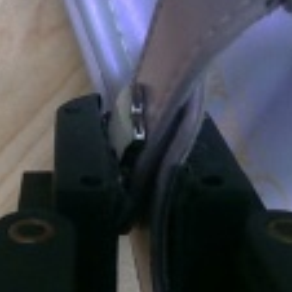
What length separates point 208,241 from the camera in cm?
8.2

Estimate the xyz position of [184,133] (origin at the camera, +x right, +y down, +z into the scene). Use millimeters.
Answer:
(5, -2, 84)

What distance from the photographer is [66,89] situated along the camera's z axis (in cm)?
13.6

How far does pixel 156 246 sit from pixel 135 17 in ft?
0.160

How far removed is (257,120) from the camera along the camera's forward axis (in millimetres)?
132

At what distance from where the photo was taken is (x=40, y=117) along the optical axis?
5.38 inches

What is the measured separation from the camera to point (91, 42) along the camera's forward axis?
109 mm

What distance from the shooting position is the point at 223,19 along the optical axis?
2.70 inches

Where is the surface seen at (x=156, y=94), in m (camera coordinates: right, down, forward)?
(0.001, -0.007, 0.081)

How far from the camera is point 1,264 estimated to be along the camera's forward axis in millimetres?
66

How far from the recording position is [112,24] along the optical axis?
0.110m

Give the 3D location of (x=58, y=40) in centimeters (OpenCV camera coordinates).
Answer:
(-2.2, -2.6, 13.3)

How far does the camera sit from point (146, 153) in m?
0.086

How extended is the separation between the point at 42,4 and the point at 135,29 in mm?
30
